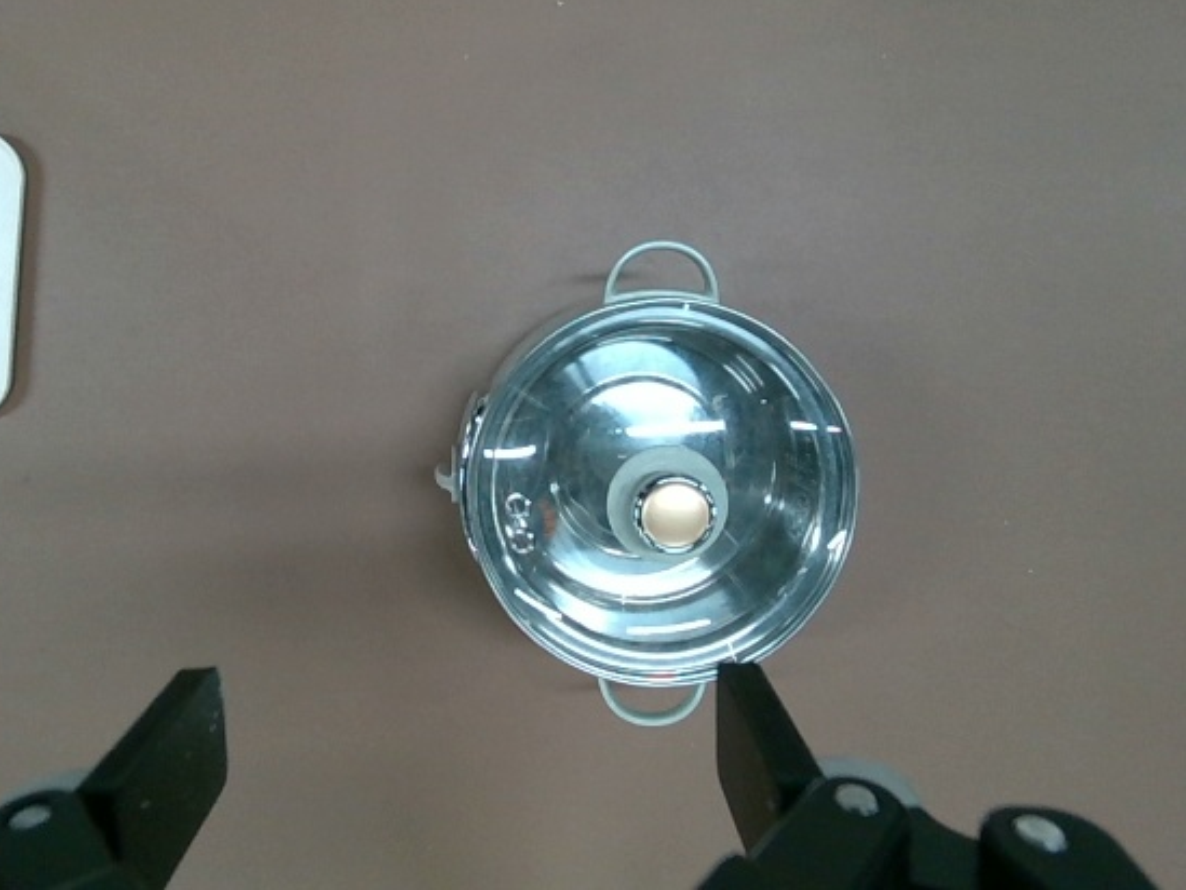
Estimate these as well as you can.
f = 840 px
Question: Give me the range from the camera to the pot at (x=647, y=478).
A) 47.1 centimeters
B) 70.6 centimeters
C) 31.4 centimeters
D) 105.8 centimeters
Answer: A

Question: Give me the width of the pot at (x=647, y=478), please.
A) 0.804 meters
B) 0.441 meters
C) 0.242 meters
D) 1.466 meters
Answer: C

